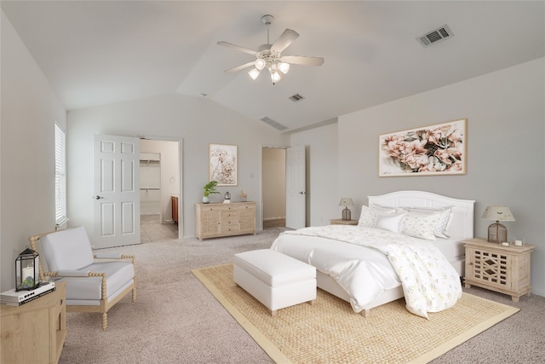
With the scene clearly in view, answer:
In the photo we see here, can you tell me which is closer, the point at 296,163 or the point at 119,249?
the point at 119,249

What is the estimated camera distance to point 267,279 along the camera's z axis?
2.72 m

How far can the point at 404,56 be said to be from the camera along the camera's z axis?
3.63m

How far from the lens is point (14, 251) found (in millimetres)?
2420

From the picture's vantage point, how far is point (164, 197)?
9000 mm

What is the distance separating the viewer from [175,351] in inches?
85.7

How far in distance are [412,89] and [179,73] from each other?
3.82 metres

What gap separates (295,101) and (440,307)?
14.1 ft

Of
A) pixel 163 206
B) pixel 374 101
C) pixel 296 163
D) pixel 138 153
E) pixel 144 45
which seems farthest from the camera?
pixel 163 206

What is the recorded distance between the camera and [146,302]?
307cm

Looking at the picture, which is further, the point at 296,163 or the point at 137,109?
the point at 296,163

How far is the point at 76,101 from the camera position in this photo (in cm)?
492

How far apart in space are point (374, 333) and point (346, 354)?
16.4 inches

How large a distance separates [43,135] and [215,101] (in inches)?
153

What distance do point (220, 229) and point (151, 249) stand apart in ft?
4.95

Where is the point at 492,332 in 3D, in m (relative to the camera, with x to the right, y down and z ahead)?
(1.91, 1.30, 2.44)

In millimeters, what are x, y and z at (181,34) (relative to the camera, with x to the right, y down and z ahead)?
(-1070, -1739, 3312)

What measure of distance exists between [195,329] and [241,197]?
15.3 ft

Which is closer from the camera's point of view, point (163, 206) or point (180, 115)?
point (180, 115)

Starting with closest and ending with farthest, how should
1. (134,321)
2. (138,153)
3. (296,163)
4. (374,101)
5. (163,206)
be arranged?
1. (134,321)
2. (374,101)
3. (138,153)
4. (296,163)
5. (163,206)

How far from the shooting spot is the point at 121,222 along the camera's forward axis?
5.69m

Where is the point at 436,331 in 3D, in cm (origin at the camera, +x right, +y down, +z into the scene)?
(142, 129, 243)

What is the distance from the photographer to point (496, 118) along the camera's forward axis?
3.55 meters
